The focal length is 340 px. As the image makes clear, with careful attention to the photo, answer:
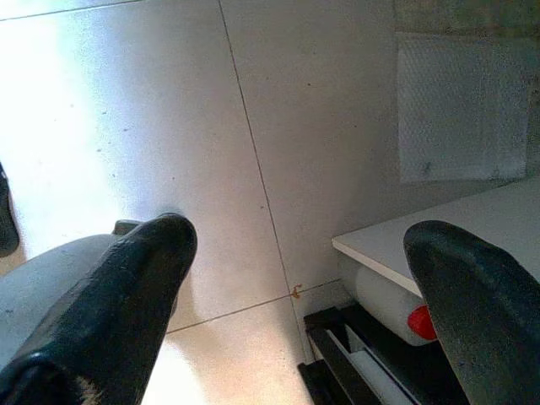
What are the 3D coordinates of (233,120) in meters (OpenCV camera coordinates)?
(-0.065, -0.138, 0.601)

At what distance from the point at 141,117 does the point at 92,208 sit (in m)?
0.175

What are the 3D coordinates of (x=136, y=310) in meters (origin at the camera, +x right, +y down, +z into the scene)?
(-0.026, 0.022, 0.066)

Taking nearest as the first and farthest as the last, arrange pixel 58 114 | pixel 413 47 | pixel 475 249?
1. pixel 475 249
2. pixel 58 114
3. pixel 413 47

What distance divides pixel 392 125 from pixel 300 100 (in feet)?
0.602

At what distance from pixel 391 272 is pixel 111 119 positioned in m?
0.495

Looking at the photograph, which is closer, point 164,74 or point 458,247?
point 458,247

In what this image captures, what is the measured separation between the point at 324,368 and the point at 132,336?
638 mm

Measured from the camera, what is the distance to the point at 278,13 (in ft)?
1.921

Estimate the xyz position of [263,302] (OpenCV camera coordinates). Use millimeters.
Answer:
(-13, 199, 655)

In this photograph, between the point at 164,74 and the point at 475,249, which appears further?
the point at 164,74

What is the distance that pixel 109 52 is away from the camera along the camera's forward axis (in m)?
0.552

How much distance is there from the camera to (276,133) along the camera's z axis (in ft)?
2.027

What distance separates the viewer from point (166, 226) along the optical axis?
0.293ft

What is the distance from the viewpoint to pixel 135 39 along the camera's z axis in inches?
21.88

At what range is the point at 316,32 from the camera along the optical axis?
60.0 cm

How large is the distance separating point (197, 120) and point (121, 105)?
126mm

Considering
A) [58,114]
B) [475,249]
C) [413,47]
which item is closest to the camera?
[475,249]

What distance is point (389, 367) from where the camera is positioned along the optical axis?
0.498 meters

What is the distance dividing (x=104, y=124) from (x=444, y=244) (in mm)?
594

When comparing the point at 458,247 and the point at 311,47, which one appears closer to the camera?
the point at 458,247

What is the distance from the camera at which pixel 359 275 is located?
22.96 inches

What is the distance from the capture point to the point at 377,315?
0.534 metres
